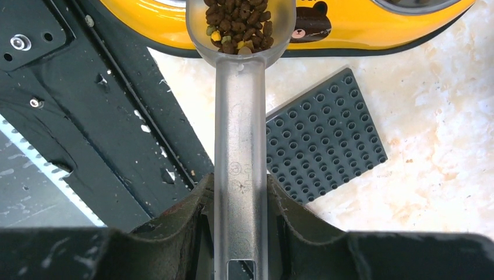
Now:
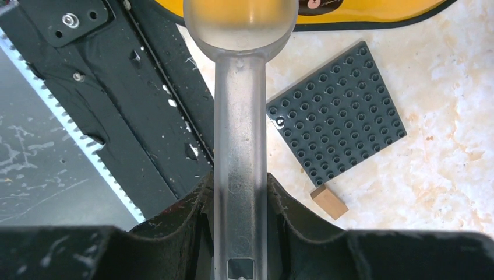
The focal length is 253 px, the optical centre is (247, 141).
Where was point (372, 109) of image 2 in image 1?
[355, 136]
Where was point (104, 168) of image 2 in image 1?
[73, 193]
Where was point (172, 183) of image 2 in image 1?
[148, 206]
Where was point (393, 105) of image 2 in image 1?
[376, 132]
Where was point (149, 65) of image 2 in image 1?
[118, 89]
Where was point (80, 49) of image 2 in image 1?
[35, 73]
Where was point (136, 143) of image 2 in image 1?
[107, 169]
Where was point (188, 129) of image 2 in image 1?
[163, 154]
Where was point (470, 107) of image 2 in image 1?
[450, 132]
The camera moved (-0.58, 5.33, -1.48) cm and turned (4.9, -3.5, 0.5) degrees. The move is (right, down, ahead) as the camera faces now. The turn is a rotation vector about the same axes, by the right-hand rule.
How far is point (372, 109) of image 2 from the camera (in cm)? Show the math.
In image 1: (355, 136)
Lens distortion: small
With the camera's turn undone = (355, 136) rotated by (-4.9, 3.5, -0.5) degrees = (374, 157)
Disparity in y = 157 - 109 = 48 px
Pixels from centre = 157 - 141 = 16 px
Depth = (focal length · move down - pixels from centre · move ahead) / disparity = (253 · 5.33 - 16 · (-1.48)) / 48 = (1348.49 - (-23.68)) / 48 = 1372.17 / 48 = 28.6 cm
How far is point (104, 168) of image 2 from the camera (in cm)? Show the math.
In image 1: (73, 193)
Lens distortion: small
With the camera's turn undone = (73, 193) rotated by (-4.9, 3.5, -0.5) degrees = (92, 215)
Disparity in y = 215 - 168 = 47 px
Pixels from centre = 215 - 141 = 74 px
Depth = (focal length · move down - pixels from centre · move ahead) / disparity = (253 · 5.33 - 74 · (-1.48)) / 47 = (1348.49 - (-109.52)) / 47 = 1458.01 / 47 = 31.0 cm
